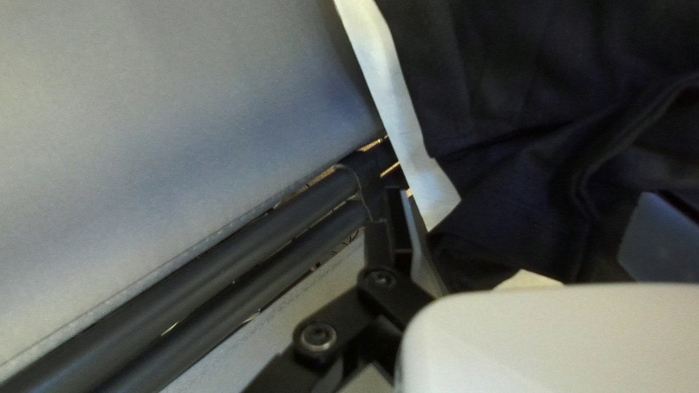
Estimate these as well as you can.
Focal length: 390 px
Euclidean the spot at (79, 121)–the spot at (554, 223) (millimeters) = 213
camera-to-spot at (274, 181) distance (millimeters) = 210
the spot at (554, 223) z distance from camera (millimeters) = 183
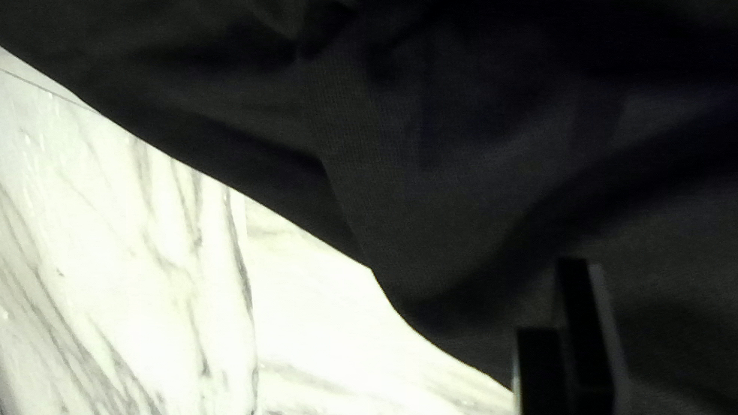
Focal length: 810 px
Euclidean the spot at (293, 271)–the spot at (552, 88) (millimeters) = 136
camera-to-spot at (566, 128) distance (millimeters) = 177
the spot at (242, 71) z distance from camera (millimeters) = 239
